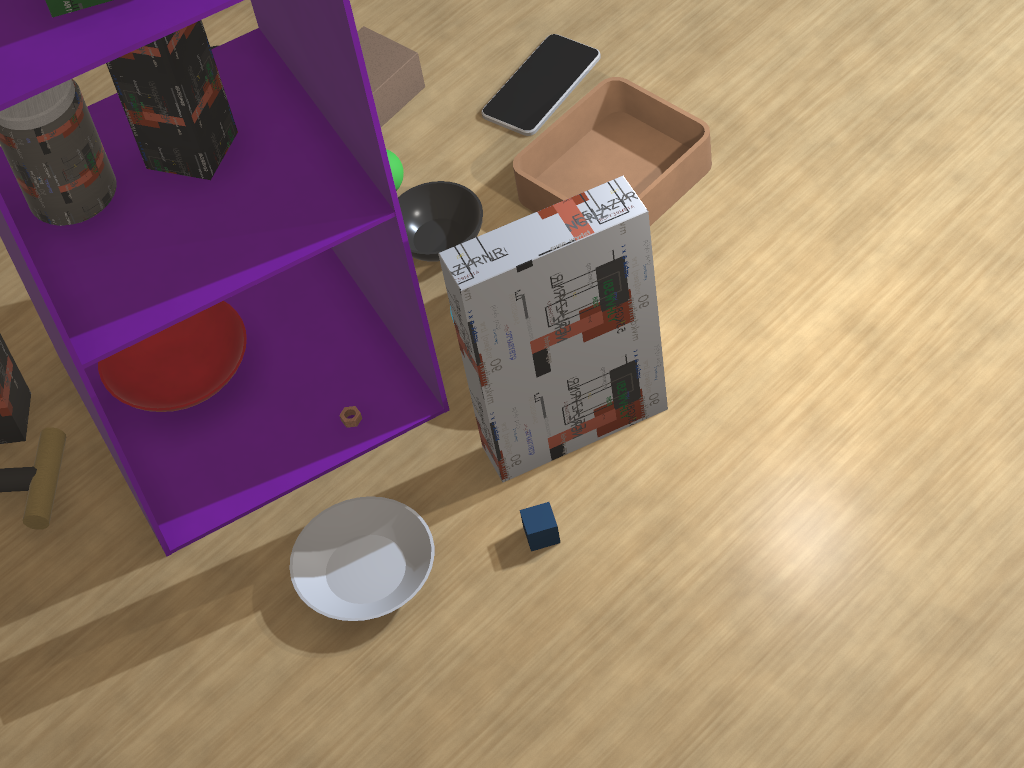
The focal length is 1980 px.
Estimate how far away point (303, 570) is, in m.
1.934
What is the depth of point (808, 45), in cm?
231.7
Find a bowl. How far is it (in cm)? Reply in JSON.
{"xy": [439, 217], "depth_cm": 221.5}
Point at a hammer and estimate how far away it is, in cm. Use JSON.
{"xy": [38, 478], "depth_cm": 203.1}
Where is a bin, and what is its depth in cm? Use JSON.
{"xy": [614, 148], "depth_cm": 224.9}
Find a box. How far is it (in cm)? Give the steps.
Pixel: (176, 103)
Endpoints: (131, 128), (224, 92)
Apparent span = sqrt((224 - 131)^2 + (128 - 92)^2) = 100 px
Physical span: about 9.2 cm
Depth = focal length * physical span / apparent span = 1980 * 9.2 / 100 = 182.2 cm
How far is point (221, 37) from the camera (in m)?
2.451
